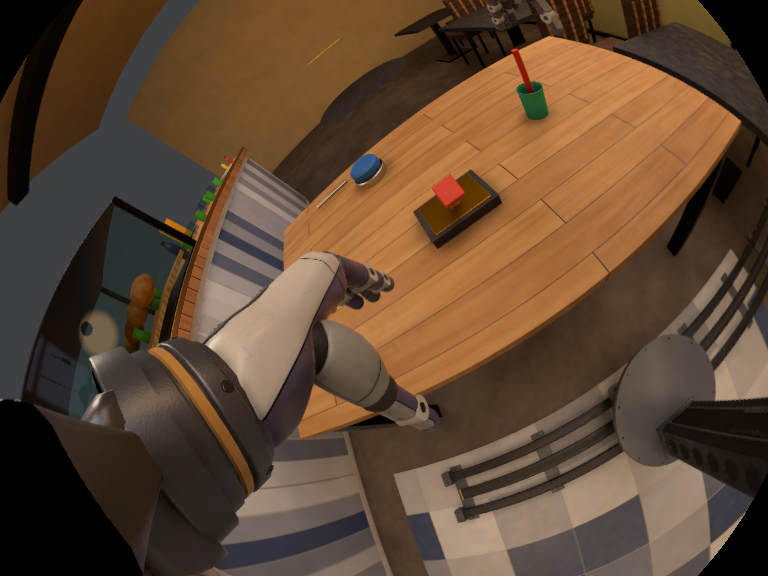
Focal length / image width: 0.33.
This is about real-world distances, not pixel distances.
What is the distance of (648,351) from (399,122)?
2951 millimetres

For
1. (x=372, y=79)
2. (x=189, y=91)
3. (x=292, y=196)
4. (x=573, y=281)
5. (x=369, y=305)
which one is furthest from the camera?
(x=189, y=91)

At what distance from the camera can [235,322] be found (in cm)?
7.8

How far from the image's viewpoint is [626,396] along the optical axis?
514mm

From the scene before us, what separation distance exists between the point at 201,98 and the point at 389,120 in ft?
13.521

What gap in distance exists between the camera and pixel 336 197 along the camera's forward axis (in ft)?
3.065

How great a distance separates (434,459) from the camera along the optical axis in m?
1.061

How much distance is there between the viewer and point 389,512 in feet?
3.420

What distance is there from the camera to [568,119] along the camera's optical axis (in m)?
0.442

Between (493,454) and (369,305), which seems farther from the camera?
(493,454)

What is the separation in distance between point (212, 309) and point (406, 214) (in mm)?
1124

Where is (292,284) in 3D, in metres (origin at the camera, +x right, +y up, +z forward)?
(-0.039, 0.001, 0.104)

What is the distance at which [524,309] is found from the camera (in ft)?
1.302

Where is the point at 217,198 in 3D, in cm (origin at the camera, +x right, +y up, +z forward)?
(-121.3, 65.2, 152.0)

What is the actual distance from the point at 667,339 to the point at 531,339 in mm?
627

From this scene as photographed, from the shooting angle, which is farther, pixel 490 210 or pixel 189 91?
pixel 189 91

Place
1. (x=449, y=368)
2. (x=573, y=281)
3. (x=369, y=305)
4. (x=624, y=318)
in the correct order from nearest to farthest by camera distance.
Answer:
(x=573, y=281)
(x=449, y=368)
(x=369, y=305)
(x=624, y=318)

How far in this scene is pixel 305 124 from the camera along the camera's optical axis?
14.700 ft

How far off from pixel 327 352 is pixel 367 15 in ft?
19.413

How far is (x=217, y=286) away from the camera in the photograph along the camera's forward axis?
49.20 inches

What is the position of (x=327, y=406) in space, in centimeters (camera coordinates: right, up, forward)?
(-14.0, -29.3, 57.9)

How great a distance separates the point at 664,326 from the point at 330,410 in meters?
1.353

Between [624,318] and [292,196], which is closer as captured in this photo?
[624,318]
